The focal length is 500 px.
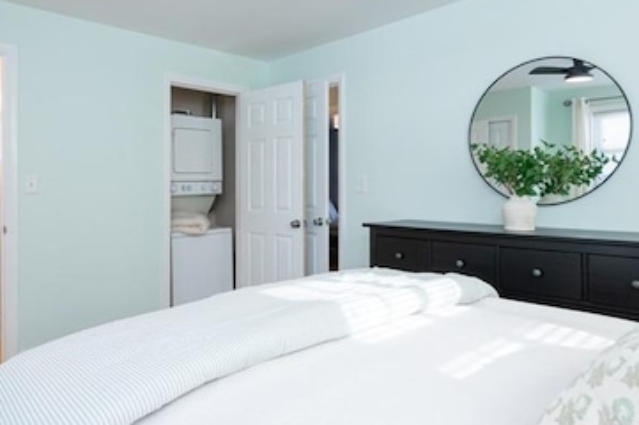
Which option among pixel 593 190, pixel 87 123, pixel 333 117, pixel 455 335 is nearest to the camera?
pixel 455 335

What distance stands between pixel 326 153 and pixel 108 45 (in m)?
1.72

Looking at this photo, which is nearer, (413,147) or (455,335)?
(455,335)

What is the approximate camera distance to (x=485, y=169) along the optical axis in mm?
2973

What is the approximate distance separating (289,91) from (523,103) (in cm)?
160

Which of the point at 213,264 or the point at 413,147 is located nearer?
the point at 413,147

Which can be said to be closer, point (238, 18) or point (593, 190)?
point (593, 190)

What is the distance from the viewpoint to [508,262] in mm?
2474

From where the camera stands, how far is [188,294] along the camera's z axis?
3.98m

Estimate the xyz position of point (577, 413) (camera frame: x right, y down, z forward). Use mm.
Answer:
(363, 285, 755)

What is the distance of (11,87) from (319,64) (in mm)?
2158

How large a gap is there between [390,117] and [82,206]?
2.15 metres

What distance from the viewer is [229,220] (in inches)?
183

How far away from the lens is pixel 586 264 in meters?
2.26

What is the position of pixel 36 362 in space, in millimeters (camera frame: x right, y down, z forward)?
(-637, 335, 1069)

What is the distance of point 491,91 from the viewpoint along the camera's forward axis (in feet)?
9.74

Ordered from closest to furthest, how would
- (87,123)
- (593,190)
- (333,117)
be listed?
1. (593,190)
2. (87,123)
3. (333,117)

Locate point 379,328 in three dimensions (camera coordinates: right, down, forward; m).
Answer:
(0.16, 0.33, 1.44)

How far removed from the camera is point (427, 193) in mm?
3253

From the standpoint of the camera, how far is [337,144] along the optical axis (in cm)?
397

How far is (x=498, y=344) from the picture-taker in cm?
134

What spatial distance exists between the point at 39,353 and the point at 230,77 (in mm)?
3280

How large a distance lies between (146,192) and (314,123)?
4.47 feet
